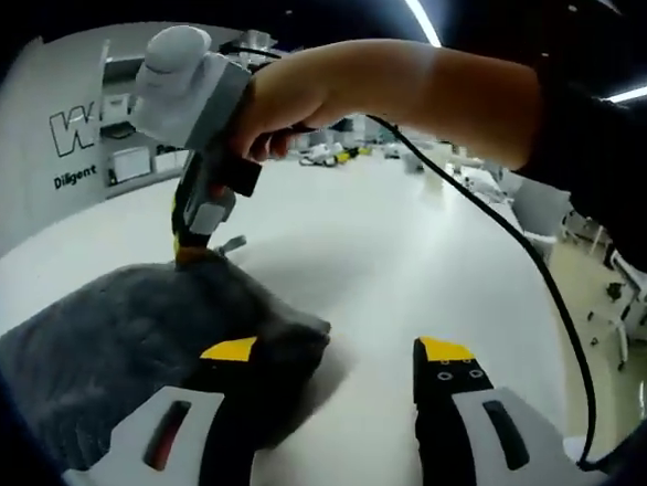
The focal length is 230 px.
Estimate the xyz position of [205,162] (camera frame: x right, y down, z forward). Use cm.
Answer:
(-7.4, -4.9, 12.7)

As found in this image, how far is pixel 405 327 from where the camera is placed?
0.160 m

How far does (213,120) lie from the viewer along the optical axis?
11.8cm

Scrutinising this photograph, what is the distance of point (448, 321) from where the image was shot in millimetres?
160

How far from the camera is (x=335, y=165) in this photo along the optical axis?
37.12 inches

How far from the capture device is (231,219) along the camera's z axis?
0.372 m

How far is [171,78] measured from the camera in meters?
0.086

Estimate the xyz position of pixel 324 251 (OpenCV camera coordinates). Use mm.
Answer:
(1, 9, 270)

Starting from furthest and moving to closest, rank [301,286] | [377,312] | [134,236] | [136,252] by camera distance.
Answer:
[134,236]
[136,252]
[301,286]
[377,312]

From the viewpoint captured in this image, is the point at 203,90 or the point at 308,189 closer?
the point at 203,90

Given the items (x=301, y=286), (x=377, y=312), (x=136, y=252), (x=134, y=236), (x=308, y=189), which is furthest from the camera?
(x=308, y=189)

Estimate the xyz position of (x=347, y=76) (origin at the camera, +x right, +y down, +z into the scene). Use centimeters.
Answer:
(1.3, -10.1, 11.6)

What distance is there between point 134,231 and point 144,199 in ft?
1.064

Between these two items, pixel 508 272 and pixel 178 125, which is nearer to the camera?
pixel 178 125

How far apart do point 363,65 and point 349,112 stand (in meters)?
0.036

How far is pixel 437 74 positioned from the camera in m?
0.109

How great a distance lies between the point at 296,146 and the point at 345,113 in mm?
3283

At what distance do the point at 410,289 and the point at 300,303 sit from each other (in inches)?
3.88

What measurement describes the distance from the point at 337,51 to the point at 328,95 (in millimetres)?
32

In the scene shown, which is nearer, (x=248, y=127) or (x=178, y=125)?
(x=178, y=125)

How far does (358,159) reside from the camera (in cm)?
114.2

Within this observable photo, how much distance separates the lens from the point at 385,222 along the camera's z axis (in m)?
0.352

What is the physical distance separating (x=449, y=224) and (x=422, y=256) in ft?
0.457
